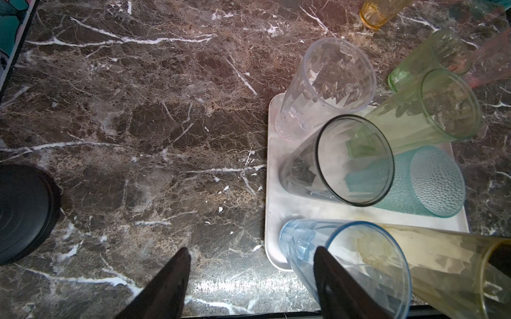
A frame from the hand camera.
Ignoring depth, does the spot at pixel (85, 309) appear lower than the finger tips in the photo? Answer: Yes.
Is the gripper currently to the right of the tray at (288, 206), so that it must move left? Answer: No.
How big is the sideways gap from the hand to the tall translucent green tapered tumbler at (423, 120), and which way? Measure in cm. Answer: About 19.5 cm right, I think.
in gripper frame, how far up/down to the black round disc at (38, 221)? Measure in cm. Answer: It's 8.1 cm down in the gripper's frame.
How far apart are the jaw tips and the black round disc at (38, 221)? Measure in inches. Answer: About 11.5 in straight-line.
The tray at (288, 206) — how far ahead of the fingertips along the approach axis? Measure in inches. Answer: Looks like 6.4 in.
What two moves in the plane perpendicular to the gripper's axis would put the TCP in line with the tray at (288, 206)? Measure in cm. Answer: You'd move 6.1 cm right and 11.4 cm down.
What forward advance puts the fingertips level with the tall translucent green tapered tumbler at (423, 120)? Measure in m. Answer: Around 0.135 m to go.
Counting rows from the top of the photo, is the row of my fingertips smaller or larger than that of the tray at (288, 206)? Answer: The row number is larger for the fingertips.
